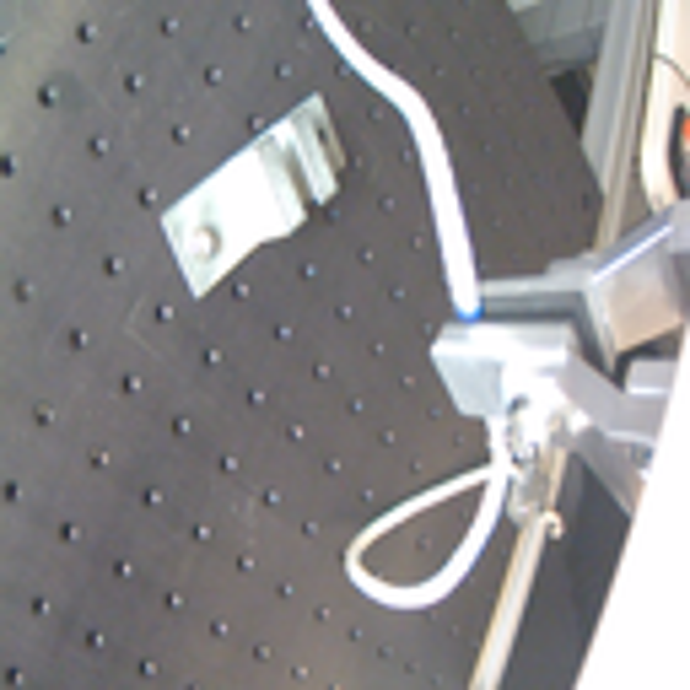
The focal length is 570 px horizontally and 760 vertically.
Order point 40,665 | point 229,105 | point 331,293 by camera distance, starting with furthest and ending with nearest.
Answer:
point 331,293 → point 229,105 → point 40,665

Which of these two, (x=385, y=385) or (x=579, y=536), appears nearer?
(x=385, y=385)

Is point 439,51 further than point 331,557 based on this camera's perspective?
Yes

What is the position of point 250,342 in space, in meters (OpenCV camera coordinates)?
(-0.039, 0.000, 0.242)

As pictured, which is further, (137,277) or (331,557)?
(331,557)

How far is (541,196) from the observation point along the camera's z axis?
1.218 feet

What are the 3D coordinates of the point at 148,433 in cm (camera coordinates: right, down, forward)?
(-7.6, 2.7, 21.5)

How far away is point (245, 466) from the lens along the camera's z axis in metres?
0.241

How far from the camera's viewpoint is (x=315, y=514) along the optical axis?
26.4 cm

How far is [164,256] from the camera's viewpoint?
21.7 cm

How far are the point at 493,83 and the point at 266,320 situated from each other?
19.7cm

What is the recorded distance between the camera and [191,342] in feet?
0.739

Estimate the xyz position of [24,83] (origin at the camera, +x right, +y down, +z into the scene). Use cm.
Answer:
(-11.7, -7.2, 18.1)

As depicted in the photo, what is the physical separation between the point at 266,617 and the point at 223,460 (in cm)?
6.1

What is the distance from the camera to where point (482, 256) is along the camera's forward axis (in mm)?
332

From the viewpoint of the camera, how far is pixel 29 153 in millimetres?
184

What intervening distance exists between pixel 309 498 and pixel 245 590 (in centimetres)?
4.5

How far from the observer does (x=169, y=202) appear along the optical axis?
21.8cm

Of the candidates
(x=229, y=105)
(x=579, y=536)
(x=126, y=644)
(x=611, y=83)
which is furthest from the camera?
(x=611, y=83)

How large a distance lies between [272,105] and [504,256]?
0.172 m

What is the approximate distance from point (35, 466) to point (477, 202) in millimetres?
260

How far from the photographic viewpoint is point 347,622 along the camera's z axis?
0.278 meters

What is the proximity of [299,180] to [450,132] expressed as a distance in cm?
11.5
